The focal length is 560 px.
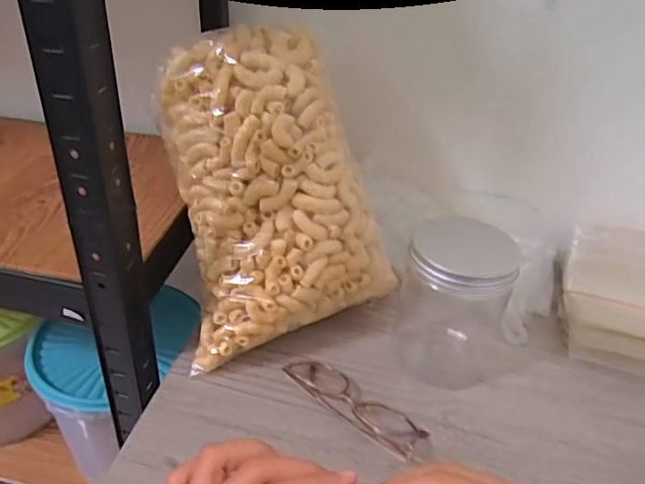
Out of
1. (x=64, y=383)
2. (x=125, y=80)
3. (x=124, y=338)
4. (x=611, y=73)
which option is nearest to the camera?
(x=124, y=338)

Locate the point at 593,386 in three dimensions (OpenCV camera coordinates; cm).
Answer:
(25.2, 13.6, 54.7)

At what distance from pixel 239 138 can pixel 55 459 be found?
0.548 metres

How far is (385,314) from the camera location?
589 millimetres

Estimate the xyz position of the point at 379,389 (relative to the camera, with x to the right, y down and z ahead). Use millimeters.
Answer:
(51, 135, 515)

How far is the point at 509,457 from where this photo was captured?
0.464 metres

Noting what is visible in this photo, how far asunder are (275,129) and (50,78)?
18.7 centimetres

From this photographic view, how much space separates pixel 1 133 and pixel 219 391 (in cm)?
50.2

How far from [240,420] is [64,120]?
0.910 feet

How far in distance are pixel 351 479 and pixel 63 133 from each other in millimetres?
299

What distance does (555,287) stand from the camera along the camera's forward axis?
648mm

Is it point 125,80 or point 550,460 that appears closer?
point 550,460

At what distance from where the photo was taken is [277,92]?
0.493 m

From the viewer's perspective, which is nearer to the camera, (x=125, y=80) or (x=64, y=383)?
(x=64, y=383)

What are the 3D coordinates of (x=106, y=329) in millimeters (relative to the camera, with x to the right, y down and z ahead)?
(-193, 78, 485)

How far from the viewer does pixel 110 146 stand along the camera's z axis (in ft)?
1.326

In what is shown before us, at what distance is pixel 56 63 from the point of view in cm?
35.5

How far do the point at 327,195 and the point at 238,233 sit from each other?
86 mm

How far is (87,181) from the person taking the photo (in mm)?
405

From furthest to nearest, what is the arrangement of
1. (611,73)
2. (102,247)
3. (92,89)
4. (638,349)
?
1. (611,73)
2. (638,349)
3. (102,247)
4. (92,89)

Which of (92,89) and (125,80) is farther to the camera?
(125,80)

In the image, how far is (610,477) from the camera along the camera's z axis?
1.489 feet

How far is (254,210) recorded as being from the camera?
500mm
